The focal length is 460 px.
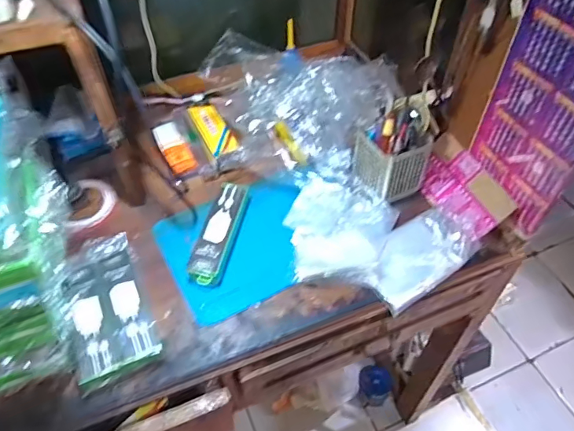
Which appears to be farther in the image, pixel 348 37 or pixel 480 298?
pixel 348 37

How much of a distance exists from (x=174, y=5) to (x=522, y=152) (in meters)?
0.78

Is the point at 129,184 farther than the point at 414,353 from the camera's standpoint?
No

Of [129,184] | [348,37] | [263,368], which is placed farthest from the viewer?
[348,37]

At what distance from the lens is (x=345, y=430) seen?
3.935 feet

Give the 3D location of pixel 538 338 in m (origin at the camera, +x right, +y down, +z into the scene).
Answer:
(0.771, 0.378, 1.412)

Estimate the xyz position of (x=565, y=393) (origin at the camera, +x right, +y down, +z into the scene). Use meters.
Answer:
(0.793, 0.507, 1.309)

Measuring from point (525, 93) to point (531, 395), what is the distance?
108.0 centimetres

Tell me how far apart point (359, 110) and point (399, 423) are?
0.91m

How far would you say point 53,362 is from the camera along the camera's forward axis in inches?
20.44

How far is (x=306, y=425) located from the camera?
1205 millimetres

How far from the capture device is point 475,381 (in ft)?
4.23

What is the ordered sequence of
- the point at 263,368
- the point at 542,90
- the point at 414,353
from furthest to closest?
the point at 414,353 → the point at 263,368 → the point at 542,90

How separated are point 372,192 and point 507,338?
998 millimetres

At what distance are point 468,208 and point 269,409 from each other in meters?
0.86

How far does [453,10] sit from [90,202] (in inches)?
23.60

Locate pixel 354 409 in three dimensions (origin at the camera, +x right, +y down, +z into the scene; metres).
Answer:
(0.175, 0.505, 1.200)

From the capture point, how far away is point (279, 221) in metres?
0.68

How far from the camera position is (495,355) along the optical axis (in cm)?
137.0

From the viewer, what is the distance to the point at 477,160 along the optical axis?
661 mm

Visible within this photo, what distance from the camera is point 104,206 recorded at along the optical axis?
2.305 feet

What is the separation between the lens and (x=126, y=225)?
682 mm

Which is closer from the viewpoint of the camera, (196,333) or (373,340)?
(196,333)
